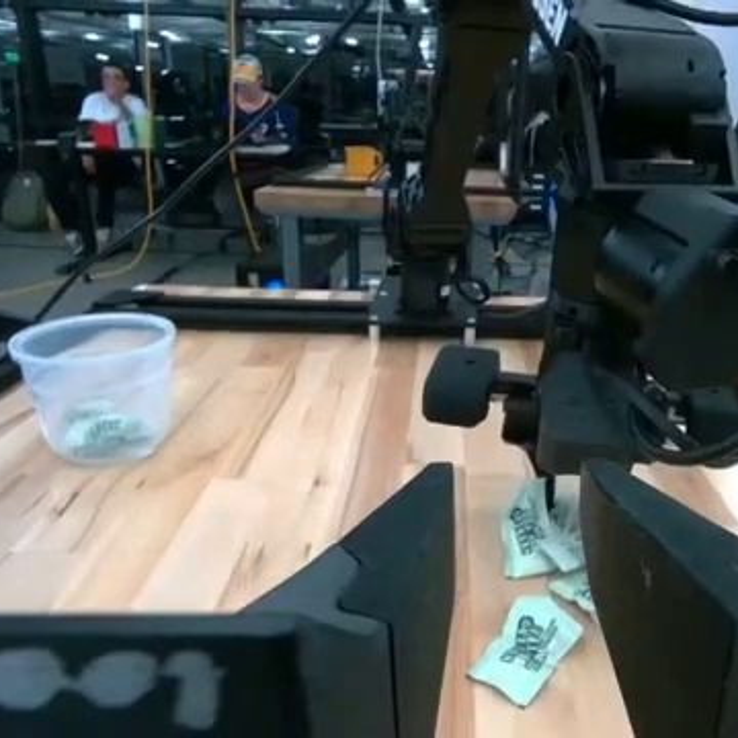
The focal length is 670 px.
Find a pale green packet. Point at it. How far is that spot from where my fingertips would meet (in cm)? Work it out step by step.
Where the fingertips would meet: at (525, 491), depth ≈ 11.0 cm
Pale green packet: at (521, 659), depth ≈ 31.4 cm
Forward = object depth - fingertip depth = 31.4 - 11.0 = 20.4 cm
Right of the fingertips ≈ 1.7 cm
Down from the fingertips ≈ 11.6 cm
Total distance = √(forward² + right² + down²) = √(20.4² + 1.7² + 11.6²) = 23.5 cm
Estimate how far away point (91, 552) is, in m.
0.377
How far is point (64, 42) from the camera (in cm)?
372.7
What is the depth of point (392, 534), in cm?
7.8
